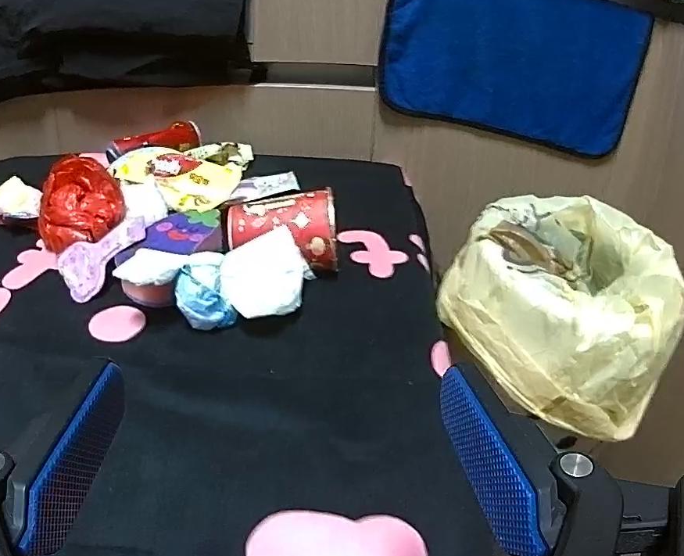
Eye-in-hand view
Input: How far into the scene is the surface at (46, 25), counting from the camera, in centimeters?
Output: 44 centimeters
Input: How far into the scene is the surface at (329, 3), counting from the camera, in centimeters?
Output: 50 centimeters
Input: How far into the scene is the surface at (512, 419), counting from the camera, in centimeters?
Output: 9 centimeters
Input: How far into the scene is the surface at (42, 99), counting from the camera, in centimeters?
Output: 54 centimeters
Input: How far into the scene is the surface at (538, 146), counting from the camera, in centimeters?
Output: 60 centimeters
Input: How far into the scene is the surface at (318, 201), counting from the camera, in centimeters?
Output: 37 centimeters
